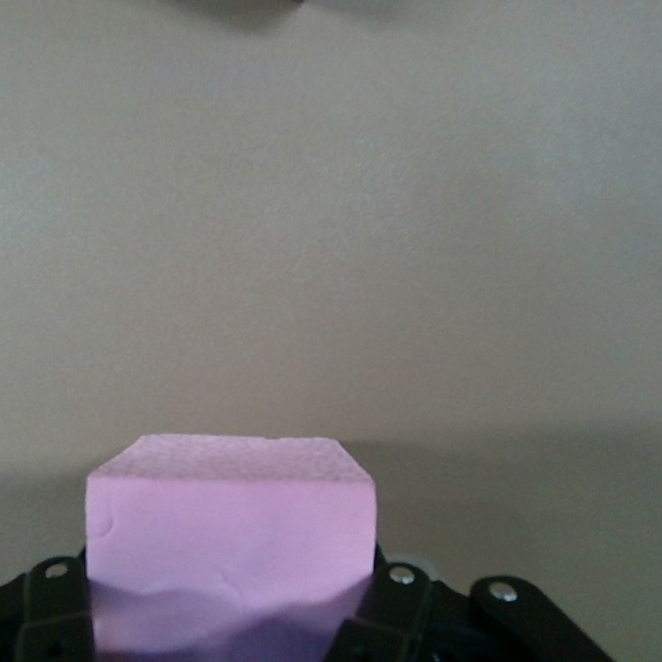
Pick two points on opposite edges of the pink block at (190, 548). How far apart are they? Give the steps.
Physical size ≈ 5.9 cm
Edges: (87, 548), (373, 548)
Size in the image = 373 − 87 = 286 px
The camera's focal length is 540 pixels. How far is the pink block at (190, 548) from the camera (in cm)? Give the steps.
Depth = focal length × physical size ÷ size in the image = 540 × 5.9 ÷ 286 = 11.1 cm
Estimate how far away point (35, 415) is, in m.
0.19
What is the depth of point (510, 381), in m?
0.20
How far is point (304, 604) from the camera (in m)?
0.11
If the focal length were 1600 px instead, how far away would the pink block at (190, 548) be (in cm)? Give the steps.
Depth = focal length × physical size ÷ size in the image = 1600 × 5.9 ÷ 286 = 33.0 cm
